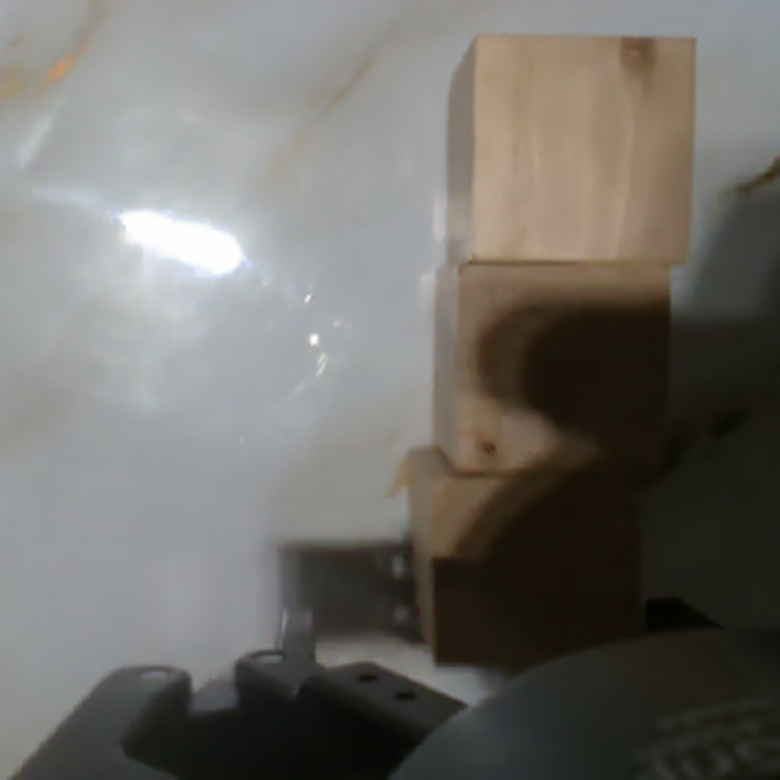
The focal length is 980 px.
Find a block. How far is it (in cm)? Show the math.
Location: (551, 332)
Endpoints: (551, 265), (551, 466)
Span in pixels = 466 - 265 = 201 px
True span: about 4.6 cm
Depth = focal length * true span / span in pixels = 980 * 4.6 / 201 = 22.4 cm
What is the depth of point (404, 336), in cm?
27.2
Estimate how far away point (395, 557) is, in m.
0.28
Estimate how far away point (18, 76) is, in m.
0.26
